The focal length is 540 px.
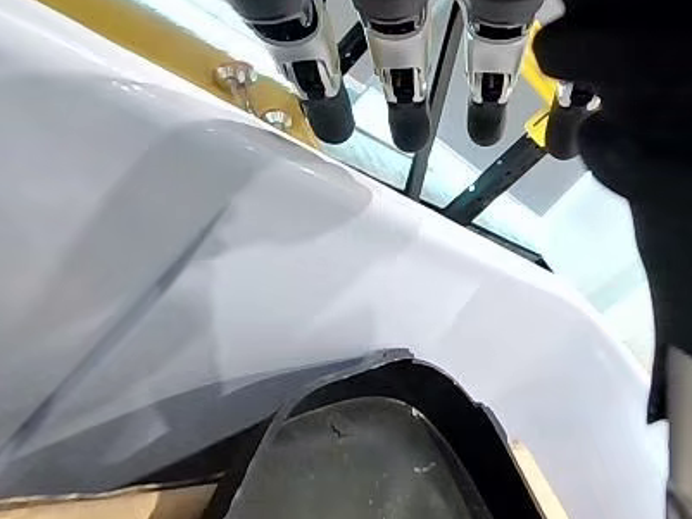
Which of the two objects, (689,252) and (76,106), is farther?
(76,106)

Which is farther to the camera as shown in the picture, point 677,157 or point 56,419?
point 56,419

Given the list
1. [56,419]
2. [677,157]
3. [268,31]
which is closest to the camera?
[677,157]

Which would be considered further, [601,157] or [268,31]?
[268,31]

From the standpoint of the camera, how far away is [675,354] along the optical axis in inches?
2.41

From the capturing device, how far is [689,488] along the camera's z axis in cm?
6.7

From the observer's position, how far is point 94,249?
171mm

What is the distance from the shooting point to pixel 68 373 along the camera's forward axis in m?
0.192

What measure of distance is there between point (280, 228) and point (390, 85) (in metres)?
0.061

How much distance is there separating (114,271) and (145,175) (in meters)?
0.033

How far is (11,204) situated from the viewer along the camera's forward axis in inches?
6.12

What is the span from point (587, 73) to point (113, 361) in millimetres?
182

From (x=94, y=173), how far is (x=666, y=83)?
0.482 feet

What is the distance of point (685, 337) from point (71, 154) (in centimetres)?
15.0

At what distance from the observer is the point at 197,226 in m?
0.179

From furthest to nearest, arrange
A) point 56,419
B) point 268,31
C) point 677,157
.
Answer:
1. point 56,419
2. point 268,31
3. point 677,157

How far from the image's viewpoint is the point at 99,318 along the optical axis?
0.606 feet

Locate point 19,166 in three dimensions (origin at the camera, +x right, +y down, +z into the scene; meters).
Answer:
(-0.080, -0.023, 0.151)

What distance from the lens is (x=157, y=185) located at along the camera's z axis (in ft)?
0.546

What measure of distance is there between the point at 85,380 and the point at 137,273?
4.5 cm

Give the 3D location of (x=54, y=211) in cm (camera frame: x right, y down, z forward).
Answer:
(-7.7, -1.3, 16.1)

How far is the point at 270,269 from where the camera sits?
0.656ft

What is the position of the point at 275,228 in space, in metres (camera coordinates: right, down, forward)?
(-0.023, -0.011, 0.191)
